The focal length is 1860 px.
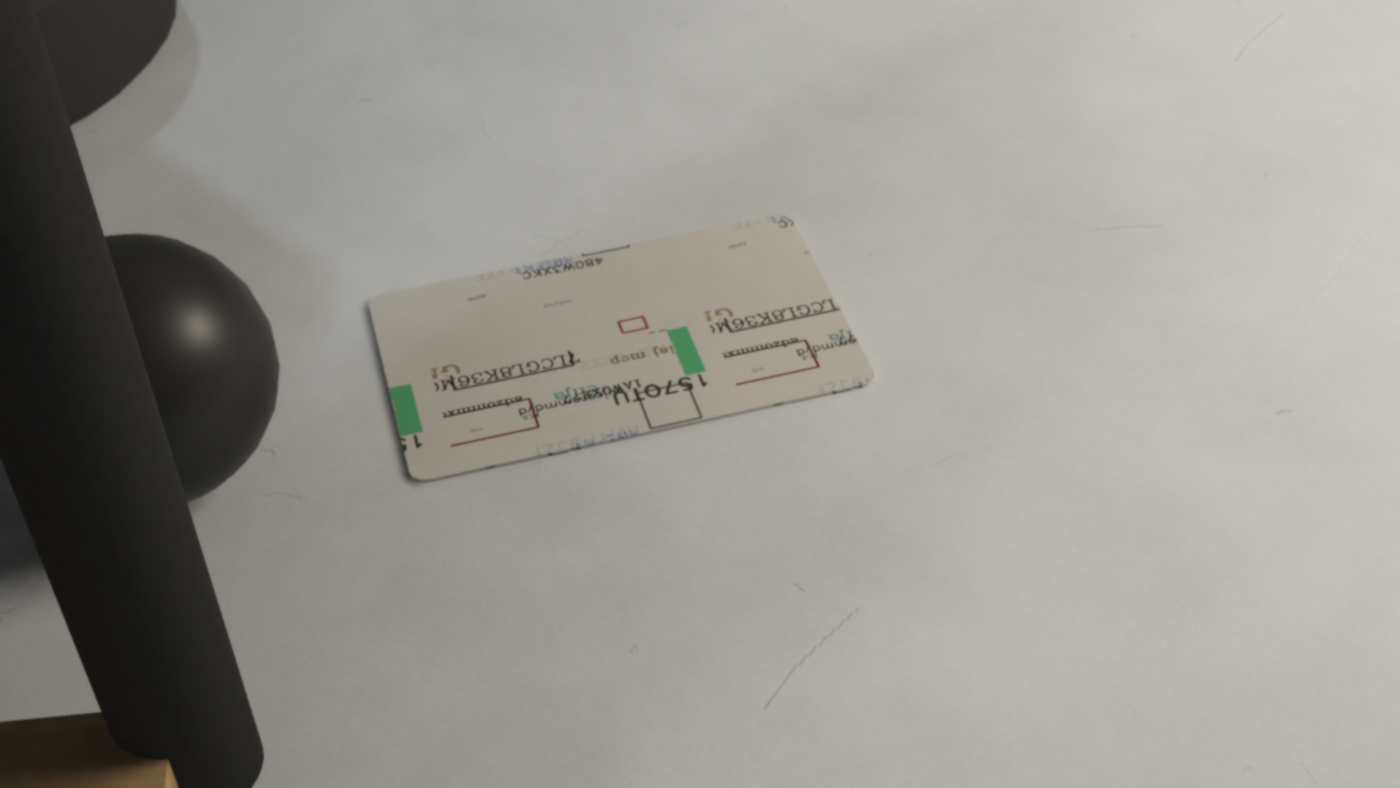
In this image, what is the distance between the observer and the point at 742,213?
1.245ft

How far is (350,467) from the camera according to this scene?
1.076 feet

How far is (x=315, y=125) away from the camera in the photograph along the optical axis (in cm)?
40.9

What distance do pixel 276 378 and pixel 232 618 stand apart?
41 mm

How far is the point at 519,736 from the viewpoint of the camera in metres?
0.283

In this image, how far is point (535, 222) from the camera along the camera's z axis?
380mm

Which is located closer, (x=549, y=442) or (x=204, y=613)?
(x=204, y=613)

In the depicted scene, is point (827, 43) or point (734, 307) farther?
point (827, 43)

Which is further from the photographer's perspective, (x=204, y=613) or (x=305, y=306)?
(x=305, y=306)

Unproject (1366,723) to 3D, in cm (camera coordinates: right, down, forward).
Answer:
(10.0, 4.9, 27.9)

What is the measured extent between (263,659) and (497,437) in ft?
0.195

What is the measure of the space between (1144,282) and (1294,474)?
5.6 cm

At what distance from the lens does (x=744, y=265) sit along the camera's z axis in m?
0.365

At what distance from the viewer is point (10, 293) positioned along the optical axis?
0.680 ft

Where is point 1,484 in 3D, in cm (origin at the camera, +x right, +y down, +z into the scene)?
(-12.3, 1.6, 32.8)

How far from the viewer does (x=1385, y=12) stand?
42.8 centimetres

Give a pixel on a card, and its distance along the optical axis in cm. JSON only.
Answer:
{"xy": [610, 346], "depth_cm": 34.9}

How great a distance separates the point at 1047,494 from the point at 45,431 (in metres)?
0.168
